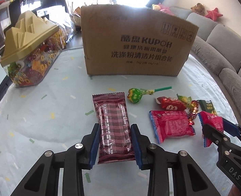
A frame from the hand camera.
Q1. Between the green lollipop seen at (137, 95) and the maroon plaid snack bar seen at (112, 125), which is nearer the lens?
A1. the maroon plaid snack bar

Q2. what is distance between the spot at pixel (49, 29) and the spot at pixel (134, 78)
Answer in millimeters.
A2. 271 millimeters

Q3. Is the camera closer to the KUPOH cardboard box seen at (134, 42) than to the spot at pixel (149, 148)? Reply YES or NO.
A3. NO

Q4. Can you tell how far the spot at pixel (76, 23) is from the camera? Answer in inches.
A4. 12.8 inches

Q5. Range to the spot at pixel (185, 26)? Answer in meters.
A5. 0.137 meters

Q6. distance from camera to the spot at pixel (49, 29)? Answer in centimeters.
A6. 19.7 centimeters

